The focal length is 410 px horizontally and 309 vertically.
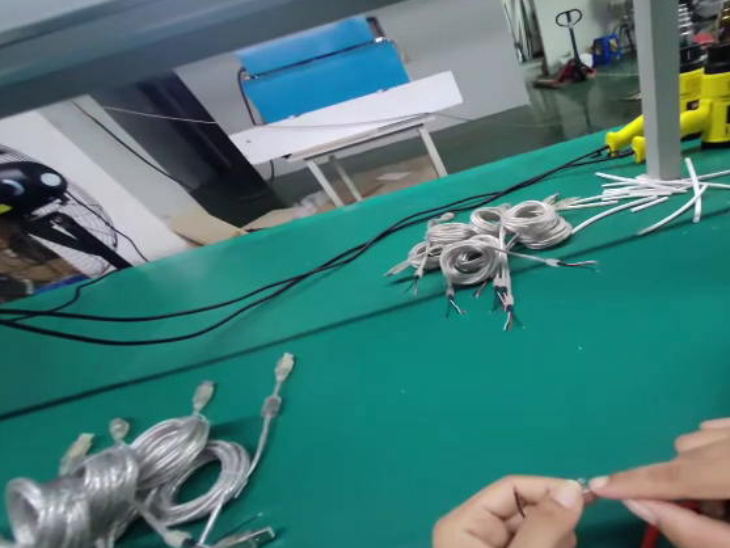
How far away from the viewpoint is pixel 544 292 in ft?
1.47

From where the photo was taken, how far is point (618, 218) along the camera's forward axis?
20.88 inches

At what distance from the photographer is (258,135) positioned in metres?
2.63

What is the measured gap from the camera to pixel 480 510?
188mm

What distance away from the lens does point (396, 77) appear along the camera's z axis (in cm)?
226.0

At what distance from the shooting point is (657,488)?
15.3 centimetres

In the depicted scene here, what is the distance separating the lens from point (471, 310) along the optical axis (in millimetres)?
485

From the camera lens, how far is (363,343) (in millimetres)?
516

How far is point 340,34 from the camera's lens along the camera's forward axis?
2.13 meters
